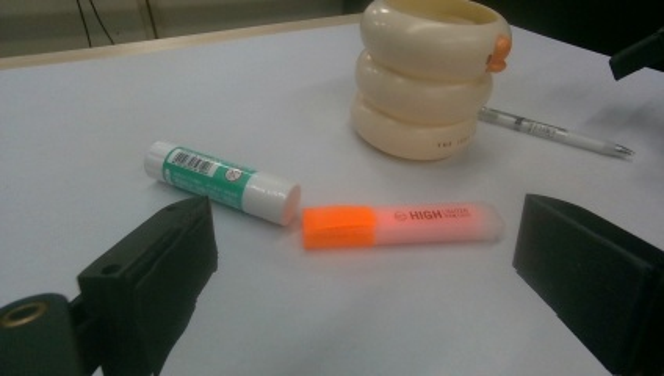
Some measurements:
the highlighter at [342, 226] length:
11.8 centimetres
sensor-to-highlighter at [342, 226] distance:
18.6 centimetres
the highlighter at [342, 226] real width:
2.2 centimetres
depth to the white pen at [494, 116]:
31.3 centimetres
